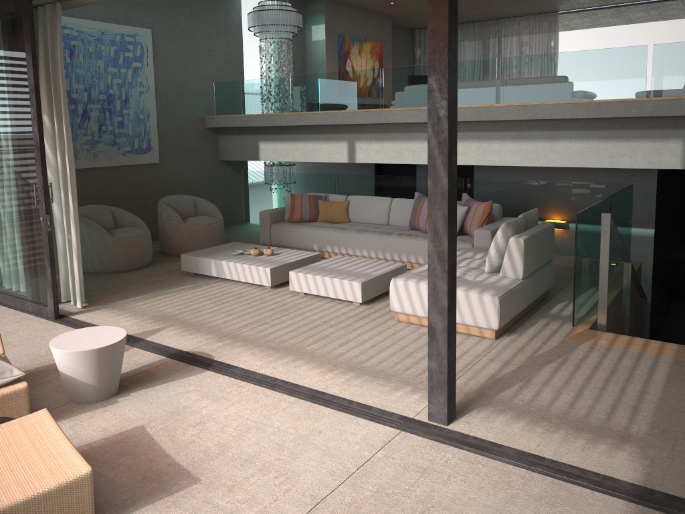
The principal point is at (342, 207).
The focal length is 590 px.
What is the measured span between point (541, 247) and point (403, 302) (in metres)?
1.44

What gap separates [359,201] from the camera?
832cm

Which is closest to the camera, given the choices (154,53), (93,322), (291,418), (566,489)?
(566,489)

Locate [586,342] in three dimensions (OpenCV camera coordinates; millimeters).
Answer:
(1928, 1067, 4675)

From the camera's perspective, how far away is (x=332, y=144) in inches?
355

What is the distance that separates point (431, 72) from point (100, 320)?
397 cm

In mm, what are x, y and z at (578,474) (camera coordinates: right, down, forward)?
(1164, 1316, 2911)

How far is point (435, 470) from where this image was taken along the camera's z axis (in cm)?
301

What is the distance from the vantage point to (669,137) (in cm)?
643

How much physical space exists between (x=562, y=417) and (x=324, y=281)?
2.87 metres

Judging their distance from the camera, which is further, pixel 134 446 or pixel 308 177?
pixel 308 177

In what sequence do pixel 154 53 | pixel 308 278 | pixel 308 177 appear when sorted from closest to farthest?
pixel 308 278 → pixel 154 53 → pixel 308 177

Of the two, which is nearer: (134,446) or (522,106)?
(134,446)

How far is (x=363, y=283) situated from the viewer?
18.6 feet

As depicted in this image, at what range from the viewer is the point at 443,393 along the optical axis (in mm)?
3401

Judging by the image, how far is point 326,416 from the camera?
142 inches

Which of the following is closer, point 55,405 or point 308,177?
point 55,405

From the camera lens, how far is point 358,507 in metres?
2.73

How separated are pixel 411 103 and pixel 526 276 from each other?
356cm

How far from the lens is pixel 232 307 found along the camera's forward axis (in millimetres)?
5789

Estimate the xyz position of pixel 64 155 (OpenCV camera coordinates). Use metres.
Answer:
(-2.71, -0.50, 5.76)

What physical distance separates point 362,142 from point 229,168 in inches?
121

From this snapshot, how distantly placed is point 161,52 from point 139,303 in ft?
15.8
